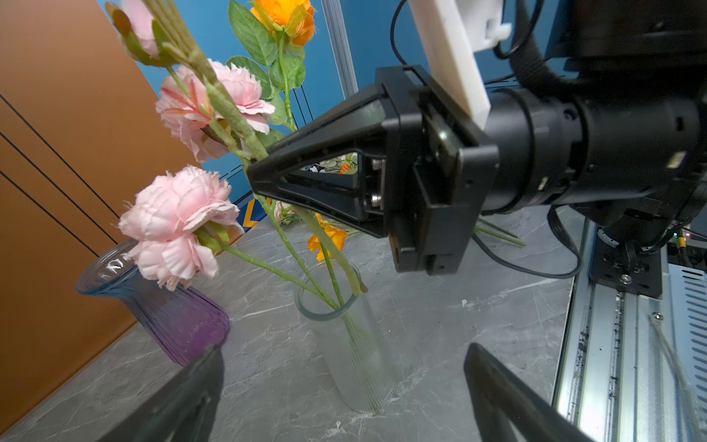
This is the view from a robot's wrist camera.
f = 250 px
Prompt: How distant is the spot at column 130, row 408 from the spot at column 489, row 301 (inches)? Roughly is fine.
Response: 24 inches

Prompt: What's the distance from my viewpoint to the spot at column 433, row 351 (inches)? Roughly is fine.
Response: 14 inches

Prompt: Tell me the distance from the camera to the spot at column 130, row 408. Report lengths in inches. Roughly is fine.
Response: 17 inches

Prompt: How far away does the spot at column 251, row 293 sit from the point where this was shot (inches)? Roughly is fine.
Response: 21 inches

